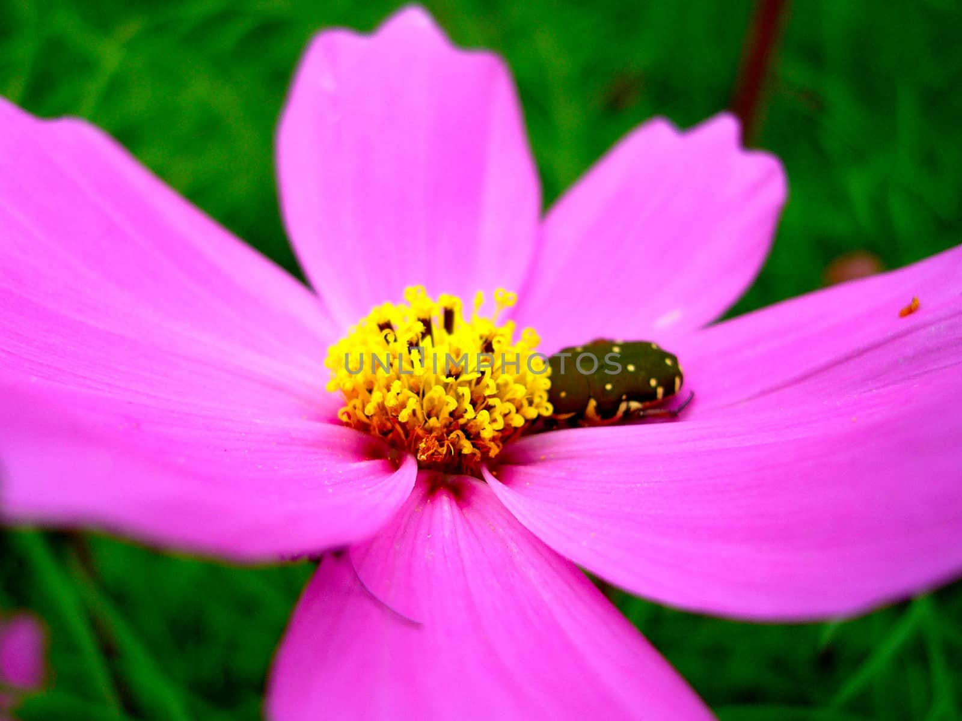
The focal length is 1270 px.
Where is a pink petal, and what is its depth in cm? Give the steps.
Location: (404, 166)
Edges: (375, 33), (436, 291)
Span in pixels = √((436 − 375)² + (291 − 33)²) = 265 px
True span ≈ 2.1 cm
Distance = focal length × true span ÷ span in pixels = 1270 × 2.1 ÷ 265 = 10.1 cm
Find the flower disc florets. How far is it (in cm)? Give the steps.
Location: (441, 380)
Edges: (325, 363), (546, 395)
Span in pixels = √((546 − 325)² + (395 − 363)²) = 223 px
True span ≈ 1.5 cm
Distance = focal length × true span ÷ span in pixels = 1270 × 1.5 ÷ 223 = 8.5 cm
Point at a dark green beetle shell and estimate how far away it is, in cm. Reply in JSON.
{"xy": [611, 379], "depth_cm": 8.3}
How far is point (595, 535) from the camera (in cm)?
7.3
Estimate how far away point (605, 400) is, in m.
0.084
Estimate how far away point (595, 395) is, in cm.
8.4
